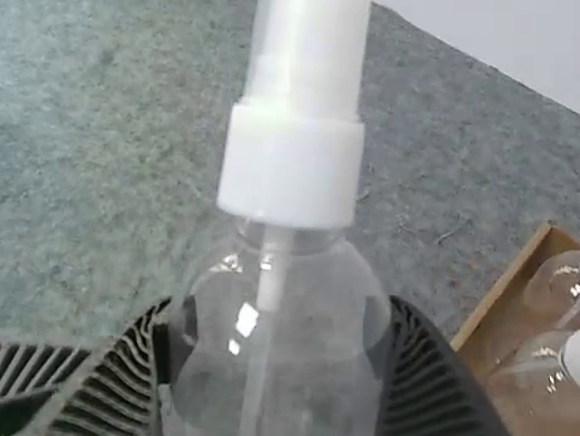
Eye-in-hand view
viewer distance to pixel column 476, row 351: 38.6 centimetres.
depth order pixel column 180, row 156 vs pixel column 345, row 215 - farther: Pixel column 180, row 156.
the bottle near column 273, row 390 depth value: 10.7 centimetres.
pixel column 211, row 143 range from camera: 48.4 centimetres.
3D distance between the bottle near column 273, row 390 and pixel column 502, row 182: 44.0 centimetres.
pixel column 155, row 125 range from camera: 48.9 centimetres.
pixel column 185, row 161 depth from viewpoint: 46.8 centimetres.
spatial distance pixel column 211, row 143 to pixel column 345, row 215: 39.4 centimetres.
